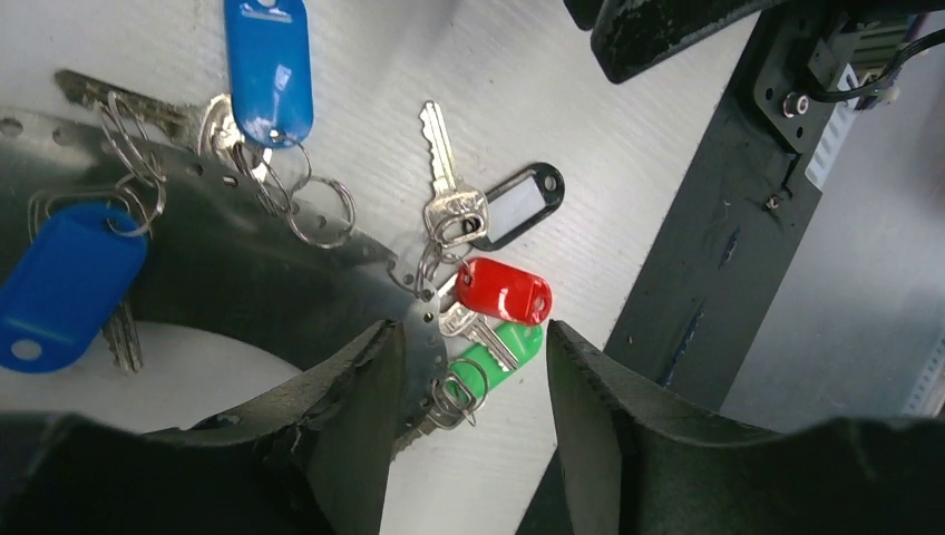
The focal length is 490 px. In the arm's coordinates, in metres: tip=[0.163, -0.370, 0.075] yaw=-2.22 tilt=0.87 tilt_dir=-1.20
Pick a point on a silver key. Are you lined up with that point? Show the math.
Silver key: at (457, 205)
Going straight down, the gripper lands at: (419, 305)
Gap right in the image ≈ 0.016 m
Gap up in the image ≈ 0.037 m
Image right, in the arm's axes = (cos(yaw), sin(yaw)) = (cos(-2.22), sin(-2.22)) = (-0.605, -0.797)
Image up, in the arm's axes = (-sin(yaw), cos(yaw)) = (0.797, -0.605)
Move = gap right · image right + gap up · image up = 0.016 · (-0.605, -0.797) + 0.037 · (0.797, -0.605) = (0.020, -0.035) m
New position = tip + move = (0.163, -0.370) + (0.020, -0.035) = (0.183, -0.405) m
Length of the move = √(0.020² + (-0.035)²) = 0.040 m
Lined up (within 0.02 m)? 0.040 ≥ 0.02, so no
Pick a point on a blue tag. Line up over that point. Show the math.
Blue tag: at (67, 284)
Going straight down, the gripper lands at: (419, 305)
Gap right in the image ≈ -0.102 m
Gap up in the image ≈ 0.020 m
Image right, in the arm's axes = (cos(yaw), sin(yaw)) = (cos(-2.22), sin(-2.22)) = (-0.605, -0.797)
Image up, in the arm's axes = (-sin(yaw), cos(yaw)) = (0.797, -0.605)
Move = gap right · image right + gap up · image up = -0.102 · (-0.605, -0.797) + 0.020 · (0.797, -0.605) = (0.078, 0.069) m
New position = tip + move = (0.163, -0.370) + (0.078, 0.069) = (0.241, -0.301) m
Length of the move = √(0.078² + 0.069²) = 0.104 m
Lined up before moving (within 0.02 m)? 0.104 ≥ 0.02, so no
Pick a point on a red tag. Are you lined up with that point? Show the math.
Red tag: at (500, 292)
Going straight down, the gripper lands at: (419, 305)
Gap right in the image ≈ 0.033 m
Gap up in the image ≈ 0.003 m
Image right, in the arm's axes = (cos(yaw), sin(yaw)) = (cos(-2.22), sin(-2.22)) = (-0.605, -0.797)
Image up, in the arm's axes = (-sin(yaw), cos(yaw)) = (0.797, -0.605)
Move = gap right · image right + gap up · image up = 0.033 · (-0.605, -0.797) + 0.003 · (0.797, -0.605) = (-0.018, -0.028) m
New position = tip + move = (0.163, -0.370) + (-0.018, -0.028) = (0.145, -0.398) m
Length of the move = √((-0.018)² + (-0.028)²) = 0.033 m
Lined up (within 0.02 m)? 0.033 ≥ 0.02, so no
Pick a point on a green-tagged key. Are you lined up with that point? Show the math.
Green-tagged key: at (523, 337)
Going straight down, the gripper lands at: (419, 305)
Gap right in the image ≈ 0.049 m
Gap up in the image ≈ -0.020 m
Image right, in the arm's axes = (cos(yaw), sin(yaw)) = (cos(-2.22), sin(-2.22)) = (-0.605, -0.797)
Image up, in the arm's axes = (-sin(yaw), cos(yaw)) = (0.797, -0.605)
Move = gap right · image right + gap up · image up = 0.049 · (-0.605, -0.797) + (-0.020) · (0.797, -0.605) = (-0.046, -0.027) m
New position = tip + move = (0.163, -0.370) + (-0.046, -0.027) = (0.117, -0.397) m
Length of the move = √((-0.046)² + (-0.027)²) = 0.053 m
Lined up (within 0.02 m)? 0.053 ≥ 0.02, so no
